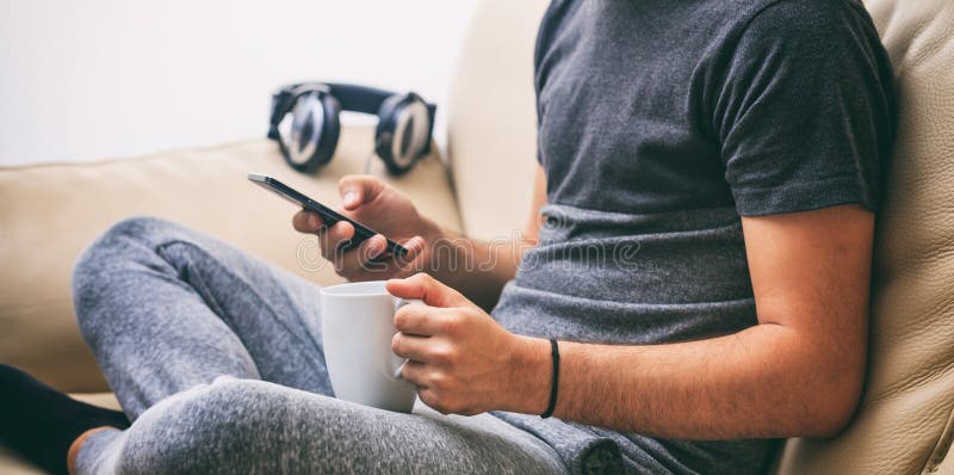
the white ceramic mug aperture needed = 3.3 inches
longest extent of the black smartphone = 4.9 inches
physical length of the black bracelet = 2.0 inches
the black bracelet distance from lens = 24.9 inches
